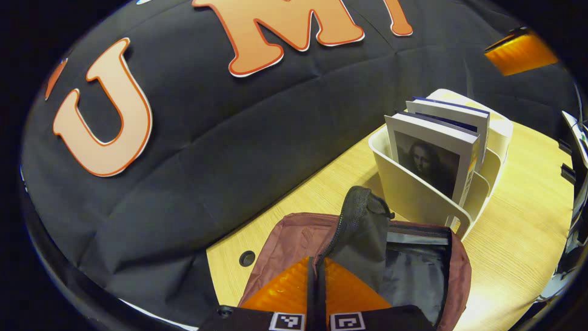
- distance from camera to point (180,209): 0.430 metres
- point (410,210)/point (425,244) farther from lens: Point (410,210)
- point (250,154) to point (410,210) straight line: 0.391 metres
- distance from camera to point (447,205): 0.220 metres
